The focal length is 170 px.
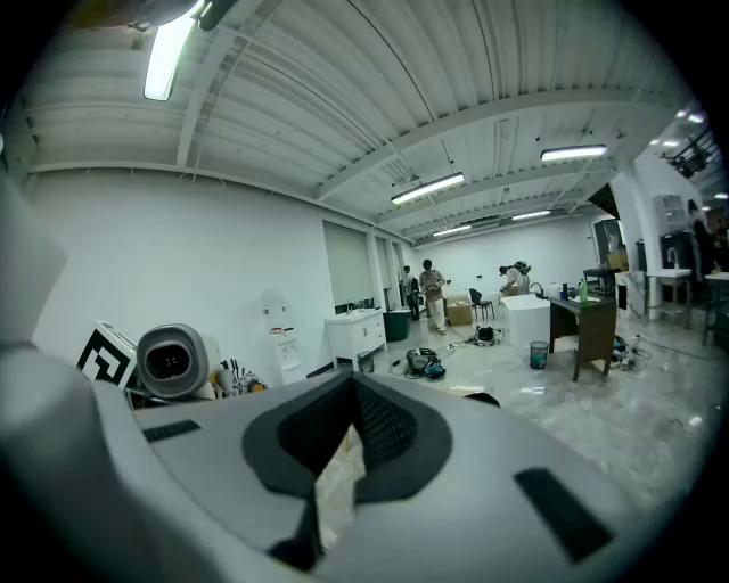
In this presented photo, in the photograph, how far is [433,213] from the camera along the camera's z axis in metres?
3.879

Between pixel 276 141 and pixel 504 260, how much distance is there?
599.5 centimetres

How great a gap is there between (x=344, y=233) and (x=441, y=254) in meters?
3.283

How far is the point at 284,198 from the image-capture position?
2153mm

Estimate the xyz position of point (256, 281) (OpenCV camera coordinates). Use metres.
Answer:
(-1.111, -0.101, 1.789)

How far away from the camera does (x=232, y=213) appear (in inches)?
63.42

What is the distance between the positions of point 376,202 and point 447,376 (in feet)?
10.167

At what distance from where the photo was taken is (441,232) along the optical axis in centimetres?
448.3

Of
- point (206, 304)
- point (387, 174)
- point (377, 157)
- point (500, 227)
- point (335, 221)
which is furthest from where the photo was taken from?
point (500, 227)

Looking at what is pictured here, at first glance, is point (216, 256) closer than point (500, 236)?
Yes

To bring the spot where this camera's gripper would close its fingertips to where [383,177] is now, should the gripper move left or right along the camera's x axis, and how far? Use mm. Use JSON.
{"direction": "right", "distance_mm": 438}

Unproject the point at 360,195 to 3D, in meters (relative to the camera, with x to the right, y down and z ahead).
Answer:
(0.090, -1.677, 2.789)

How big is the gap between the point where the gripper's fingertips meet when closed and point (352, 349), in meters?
2.299

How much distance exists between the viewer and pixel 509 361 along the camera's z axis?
1.580 m

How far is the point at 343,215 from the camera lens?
3.162m

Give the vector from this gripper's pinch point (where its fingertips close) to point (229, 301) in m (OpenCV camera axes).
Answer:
(-1.277, 0.053, 1.424)

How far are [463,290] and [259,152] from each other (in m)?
5.666

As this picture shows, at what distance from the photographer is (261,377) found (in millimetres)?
1655

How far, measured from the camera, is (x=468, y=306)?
344.3 cm

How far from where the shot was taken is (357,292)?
11.102ft

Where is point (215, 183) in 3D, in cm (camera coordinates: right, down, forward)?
(-157.7, -121.2, 143.6)

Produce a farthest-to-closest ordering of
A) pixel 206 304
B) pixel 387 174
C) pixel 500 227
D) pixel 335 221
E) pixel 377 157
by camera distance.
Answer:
pixel 500 227 > pixel 335 221 > pixel 387 174 > pixel 377 157 > pixel 206 304

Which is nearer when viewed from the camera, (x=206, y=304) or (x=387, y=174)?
(x=206, y=304)

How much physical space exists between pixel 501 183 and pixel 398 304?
359.2cm

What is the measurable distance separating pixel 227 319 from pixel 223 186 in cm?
151.2

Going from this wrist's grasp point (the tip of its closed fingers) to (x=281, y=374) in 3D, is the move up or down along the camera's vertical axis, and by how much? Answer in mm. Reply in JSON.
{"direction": "down", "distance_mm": 804}

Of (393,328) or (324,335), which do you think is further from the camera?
(393,328)
